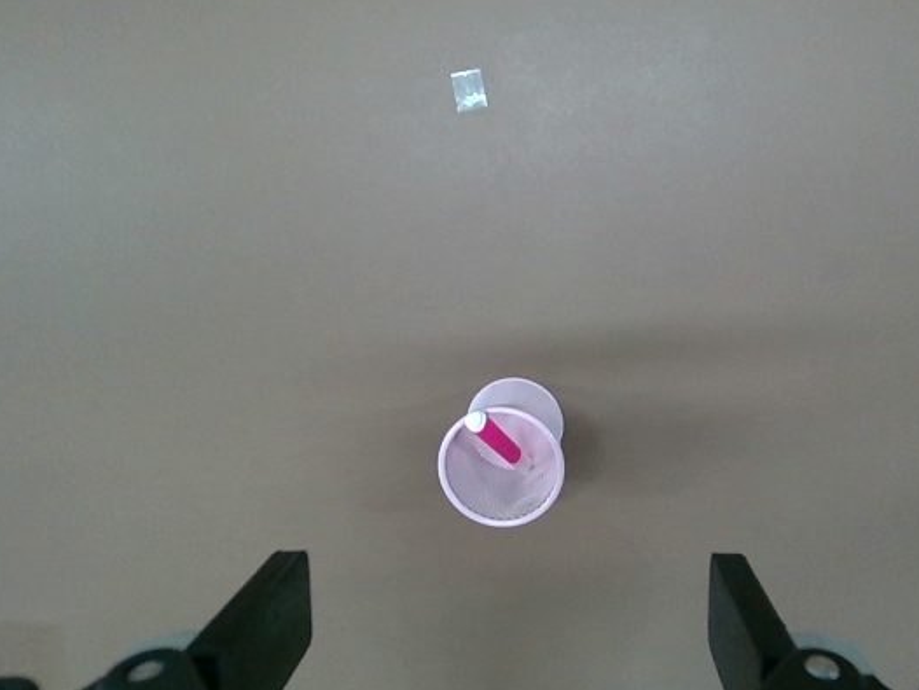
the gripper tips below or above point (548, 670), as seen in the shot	above
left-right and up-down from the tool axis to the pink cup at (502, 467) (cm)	left by 3.5, down by 10.5
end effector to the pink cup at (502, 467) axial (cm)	39.7
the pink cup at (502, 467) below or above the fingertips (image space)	above
